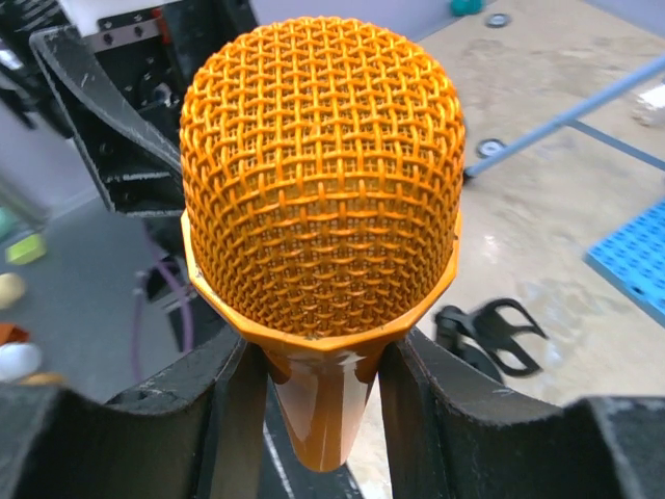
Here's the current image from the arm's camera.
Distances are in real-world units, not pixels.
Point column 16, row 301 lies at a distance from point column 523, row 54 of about 88.7 cm.
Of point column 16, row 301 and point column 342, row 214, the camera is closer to point column 342, row 214.
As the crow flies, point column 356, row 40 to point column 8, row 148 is 79.3 cm.
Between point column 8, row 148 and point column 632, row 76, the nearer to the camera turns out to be point column 632, row 76.
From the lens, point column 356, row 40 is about 7.2 cm away.
